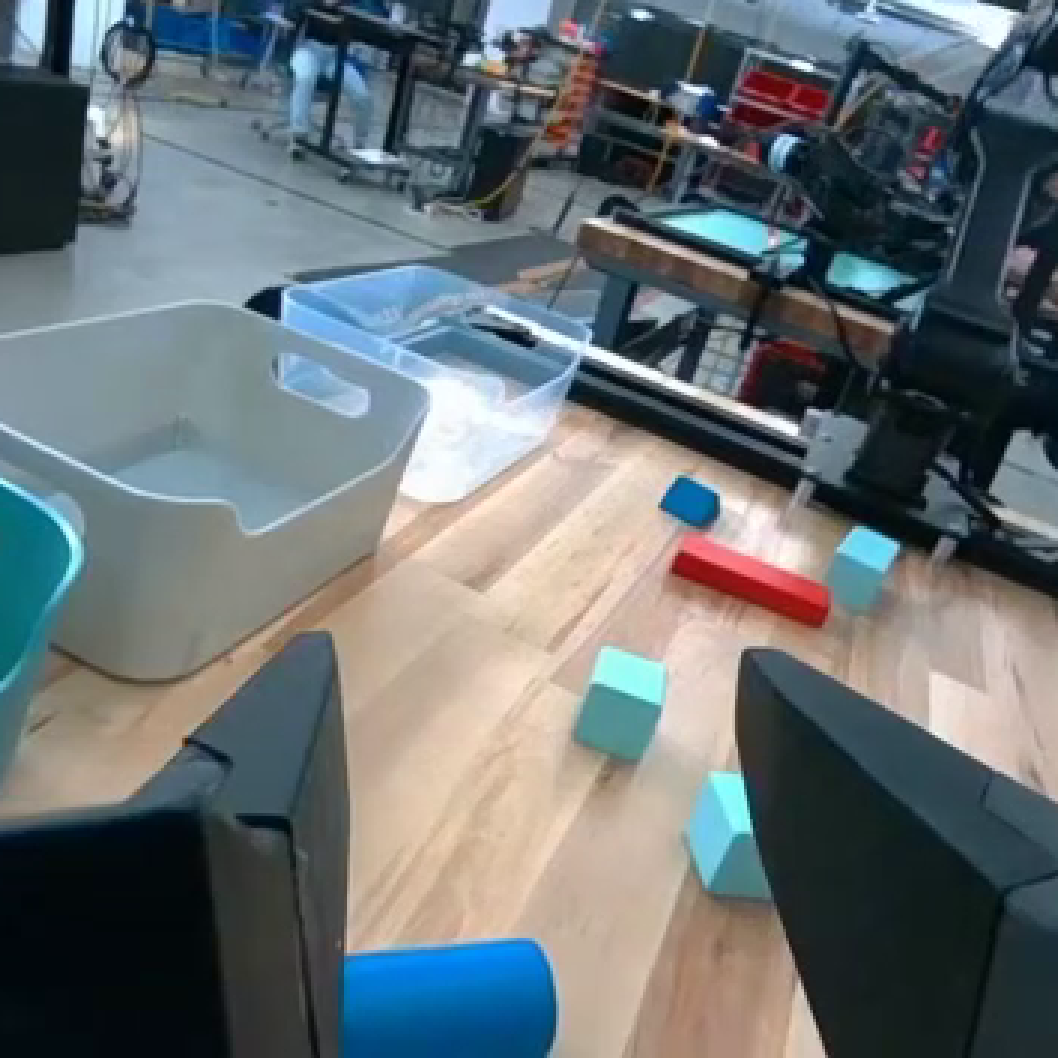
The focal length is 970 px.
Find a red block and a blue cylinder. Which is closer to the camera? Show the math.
Red block: pixel (718, 566), depth ≈ 54.1 cm
Blue cylinder: pixel (452, 999), depth ≈ 23.6 cm
Comparison: 23.6 < 54.1
Closer to the camera: blue cylinder
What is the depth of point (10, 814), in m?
0.289
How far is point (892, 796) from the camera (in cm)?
7.0
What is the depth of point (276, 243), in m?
4.001
